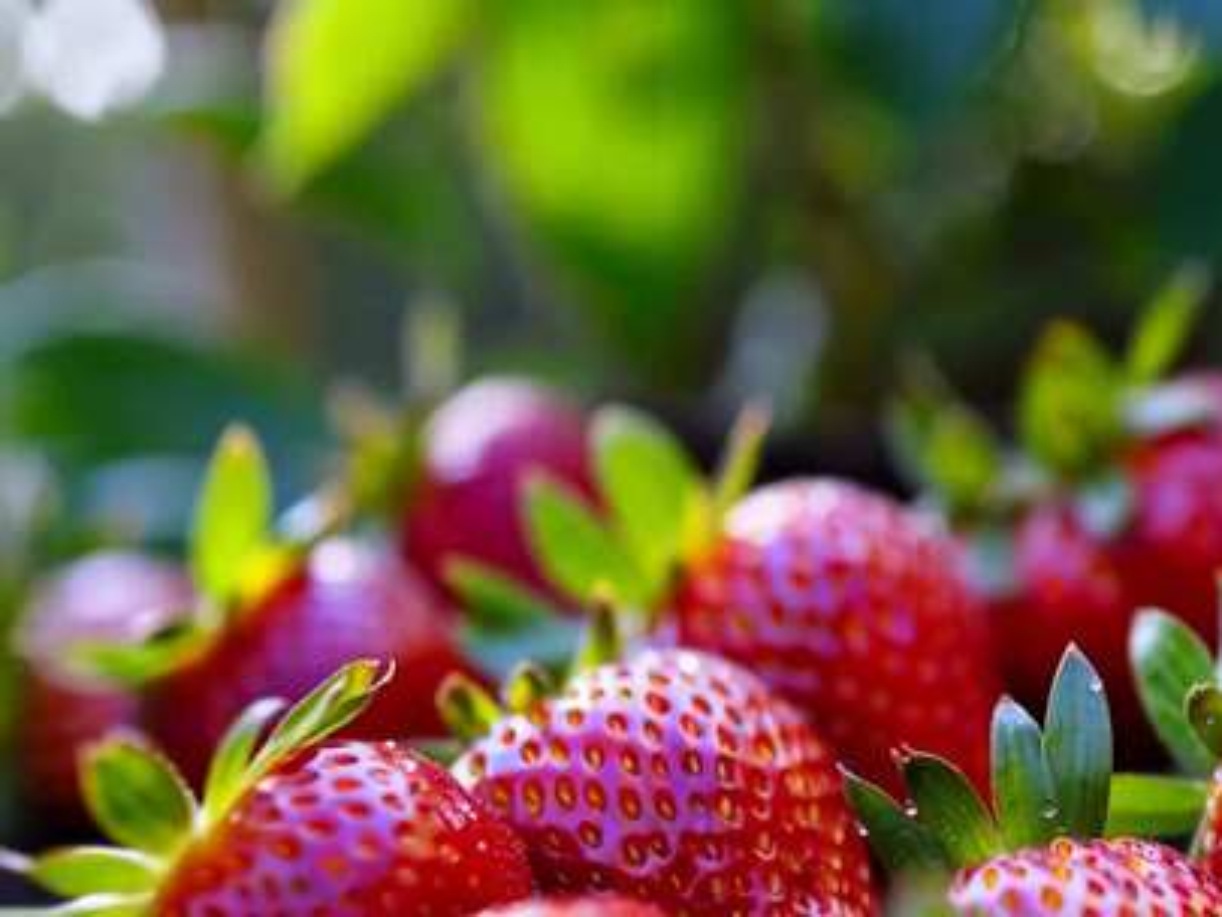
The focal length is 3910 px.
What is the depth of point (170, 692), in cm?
40.9
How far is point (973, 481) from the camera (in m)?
0.430
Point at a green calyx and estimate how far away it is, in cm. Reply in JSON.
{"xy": [1024, 788], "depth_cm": 31.5}
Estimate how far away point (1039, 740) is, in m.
0.317
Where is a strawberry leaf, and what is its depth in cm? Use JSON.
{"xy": [1078, 746], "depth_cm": 31.8}
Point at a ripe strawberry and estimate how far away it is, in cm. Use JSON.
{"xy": [786, 589], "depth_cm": 38.1}
